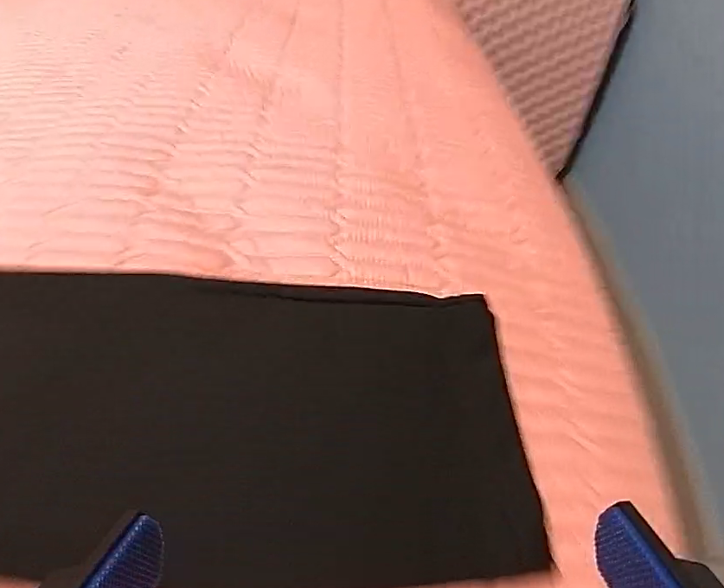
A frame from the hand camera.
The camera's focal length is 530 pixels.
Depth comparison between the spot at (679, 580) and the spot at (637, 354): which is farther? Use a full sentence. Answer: From the camera's viewpoint, the farther of the spot at (679, 580) and the spot at (637, 354) is the spot at (637, 354).
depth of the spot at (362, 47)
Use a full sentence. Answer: Measured from the camera, the spot at (362, 47) is 59.1 cm away.
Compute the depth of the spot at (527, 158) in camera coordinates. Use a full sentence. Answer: The spot at (527, 158) sits 46.0 cm from the camera.
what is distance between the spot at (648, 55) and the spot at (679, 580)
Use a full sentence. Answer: distance from the spot at (648, 55) to the spot at (679, 580) is roughly 121.0 cm
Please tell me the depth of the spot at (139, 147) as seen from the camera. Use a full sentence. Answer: The spot at (139, 147) lies at roughly 39.2 cm from the camera.
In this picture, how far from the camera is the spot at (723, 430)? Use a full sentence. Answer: The spot at (723, 430) appears at a camera distance of 71.2 cm.
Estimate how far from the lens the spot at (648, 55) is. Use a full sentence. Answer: Along the camera's viewing axis, the spot at (648, 55) is 97.3 cm out.
